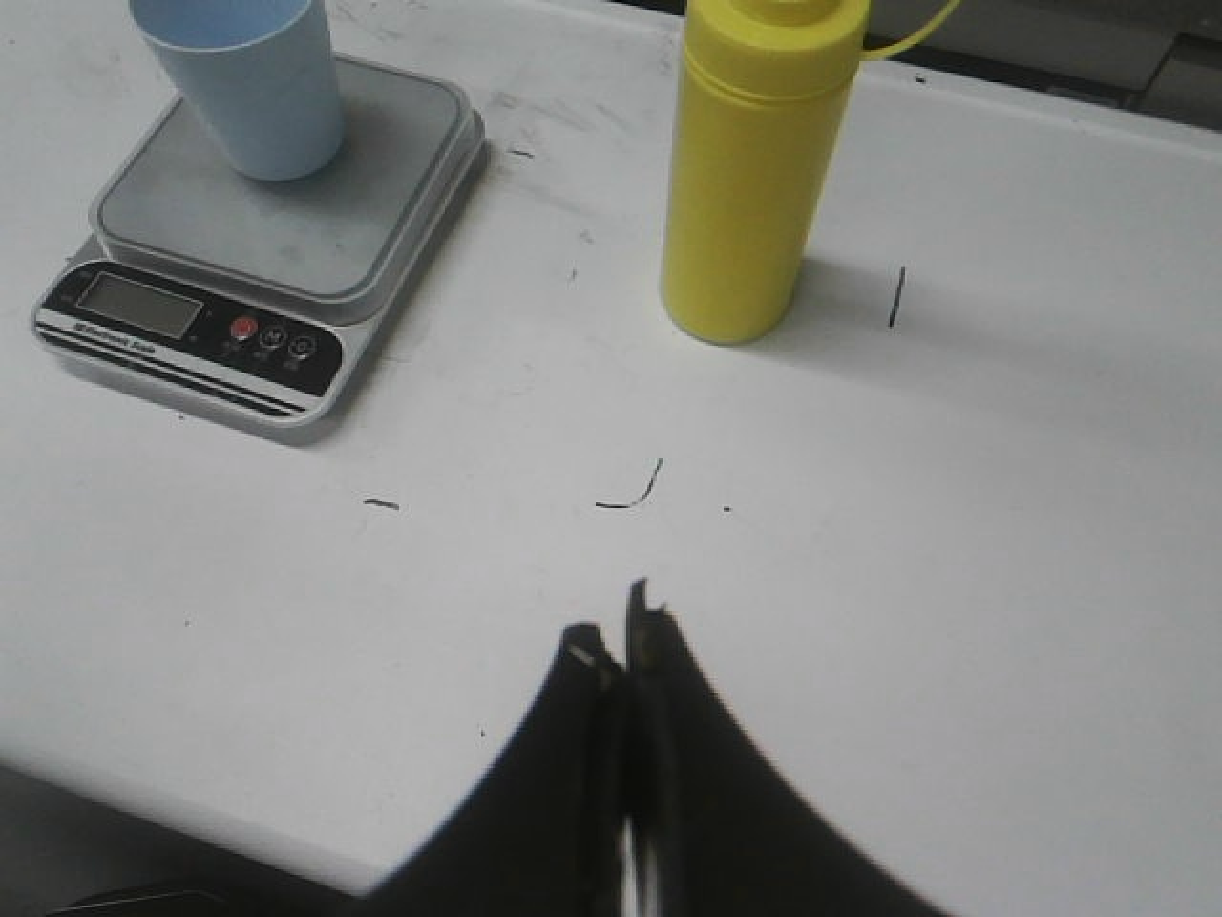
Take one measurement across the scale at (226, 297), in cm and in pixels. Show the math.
Real size ≈ 14.9 cm
Edge pixels: (134, 152), (396, 306)
Size in pixels = √((396 − 134)² + (306 − 152)²) = 304 px
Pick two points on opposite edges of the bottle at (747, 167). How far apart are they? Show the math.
Real size ≈ 5.7 cm
Edge pixels: (673, 160), (823, 175)
Size in pixels = √((823 − 673)² + (175 − 160)²) = 151 px
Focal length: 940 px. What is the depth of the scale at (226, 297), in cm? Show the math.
Depth = focal length × real size ÷ size in pixels = 940 × 14.9 ÷ 304 = 46.1 cm
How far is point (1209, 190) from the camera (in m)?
0.494
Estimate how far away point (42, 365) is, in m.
0.434
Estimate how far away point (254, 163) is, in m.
0.423
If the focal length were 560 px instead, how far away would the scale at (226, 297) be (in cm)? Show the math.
Depth = focal length × real size ÷ size in pixels = 560 × 14.9 ÷ 304 = 27.4 cm
